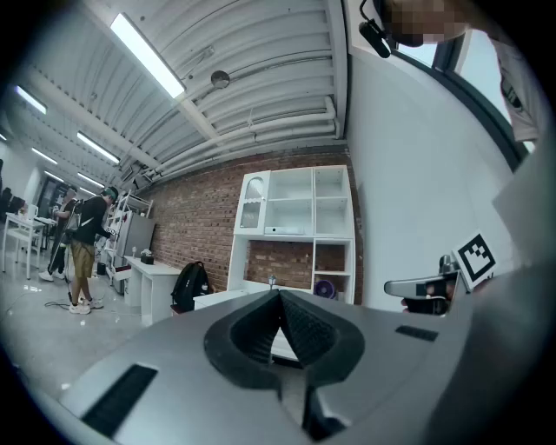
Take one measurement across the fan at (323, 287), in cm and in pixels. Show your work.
True size ≈ 16.3 cm
Edge pixels: (313, 286), (336, 290)
Size in the image = √((336 - 313)² + (290 - 286)²) = 23 px
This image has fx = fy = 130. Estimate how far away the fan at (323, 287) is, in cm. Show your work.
Depth = focal length × true size / size in the image = 130 × 16.3 / 23 = 92.1 cm
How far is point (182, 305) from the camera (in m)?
1.115
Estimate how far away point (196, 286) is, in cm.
119.3
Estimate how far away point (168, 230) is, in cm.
204.7
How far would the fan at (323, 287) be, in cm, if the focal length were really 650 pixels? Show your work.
Depth = focal length × true size / size in the image = 650 × 16.3 / 23 = 460.7 cm
